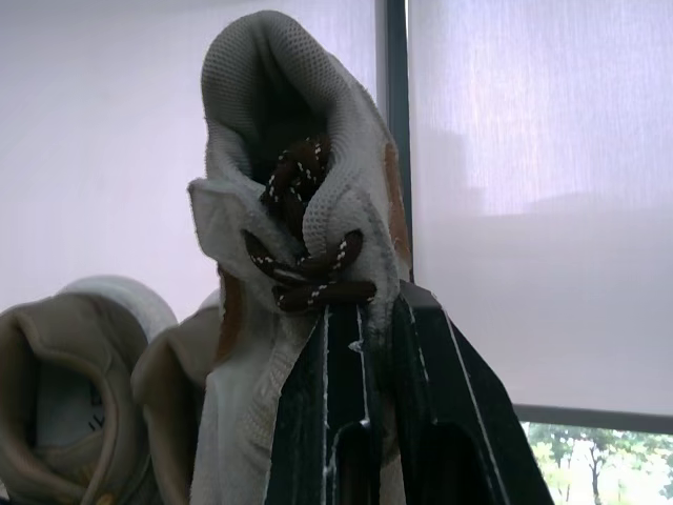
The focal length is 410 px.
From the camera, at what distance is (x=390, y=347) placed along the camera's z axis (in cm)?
8.0

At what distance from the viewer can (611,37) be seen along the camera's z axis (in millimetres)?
642

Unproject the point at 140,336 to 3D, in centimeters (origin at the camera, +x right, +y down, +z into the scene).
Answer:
(-11.5, 4.8, 24.2)

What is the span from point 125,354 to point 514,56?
0.751 metres

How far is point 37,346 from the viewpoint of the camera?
7.73 inches

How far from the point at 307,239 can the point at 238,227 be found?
1.9 cm

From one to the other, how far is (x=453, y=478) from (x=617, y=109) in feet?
2.609

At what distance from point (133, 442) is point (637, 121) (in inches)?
31.51

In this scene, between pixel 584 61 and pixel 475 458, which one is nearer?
pixel 475 458

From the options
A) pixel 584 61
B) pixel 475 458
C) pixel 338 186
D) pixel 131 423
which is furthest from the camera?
pixel 584 61

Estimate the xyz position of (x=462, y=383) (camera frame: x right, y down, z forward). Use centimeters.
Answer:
(2.0, 2.0, 6.5)

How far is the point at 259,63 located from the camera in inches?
3.83

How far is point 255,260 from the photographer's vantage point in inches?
3.46

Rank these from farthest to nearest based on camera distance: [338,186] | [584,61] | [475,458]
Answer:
1. [584,61]
2. [338,186]
3. [475,458]

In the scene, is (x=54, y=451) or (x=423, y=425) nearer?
(x=423, y=425)

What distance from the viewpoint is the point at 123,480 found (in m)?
0.195

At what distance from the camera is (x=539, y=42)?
681 mm

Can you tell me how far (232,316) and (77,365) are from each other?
0.146 metres

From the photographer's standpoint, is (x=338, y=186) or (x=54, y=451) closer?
(x=338, y=186)

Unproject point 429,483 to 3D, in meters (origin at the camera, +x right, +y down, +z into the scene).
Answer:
(0.014, 0.035, 0.063)

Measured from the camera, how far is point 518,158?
2.399ft

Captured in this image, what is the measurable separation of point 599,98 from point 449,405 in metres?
0.791

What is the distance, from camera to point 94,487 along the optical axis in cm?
19.2
